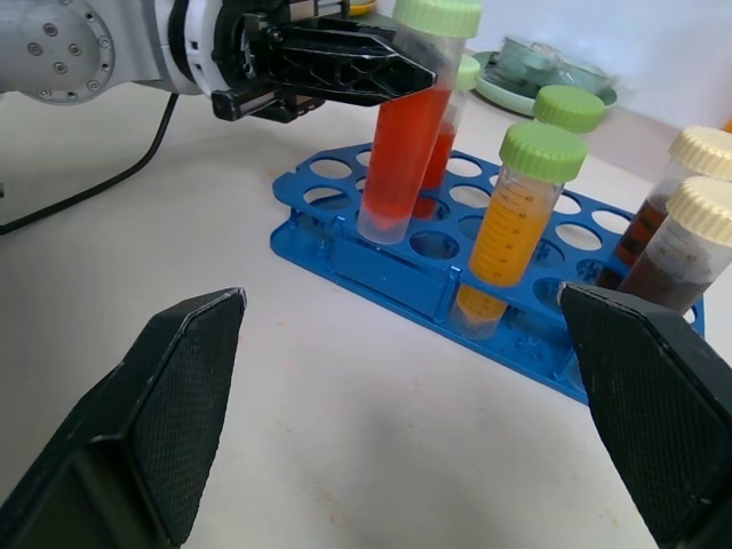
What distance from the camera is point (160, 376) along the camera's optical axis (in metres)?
0.064

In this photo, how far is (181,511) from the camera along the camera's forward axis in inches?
2.66

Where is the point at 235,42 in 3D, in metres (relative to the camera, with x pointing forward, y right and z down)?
(0.200, -0.057, -0.104)

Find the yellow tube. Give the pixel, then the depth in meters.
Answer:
(512, 219), 0.199 meters

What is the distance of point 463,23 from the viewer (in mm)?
171

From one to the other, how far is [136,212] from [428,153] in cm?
20.2

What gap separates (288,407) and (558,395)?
14.1 centimetres

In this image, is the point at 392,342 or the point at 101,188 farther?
the point at 101,188

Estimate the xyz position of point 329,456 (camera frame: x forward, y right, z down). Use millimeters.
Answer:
(197, -14, 81)

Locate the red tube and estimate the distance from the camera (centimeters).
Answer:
(404, 137), 20.7 centimeters

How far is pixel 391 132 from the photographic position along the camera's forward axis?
0.207 m

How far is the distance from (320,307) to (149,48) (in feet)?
0.536

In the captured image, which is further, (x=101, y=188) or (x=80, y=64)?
(x=101, y=188)

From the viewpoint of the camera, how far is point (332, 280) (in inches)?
10.79

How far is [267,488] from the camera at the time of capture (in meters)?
0.184

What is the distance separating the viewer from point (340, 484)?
18.9cm

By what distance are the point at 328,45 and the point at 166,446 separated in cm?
17.1

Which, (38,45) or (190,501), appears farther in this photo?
(38,45)

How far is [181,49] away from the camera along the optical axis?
21.9cm
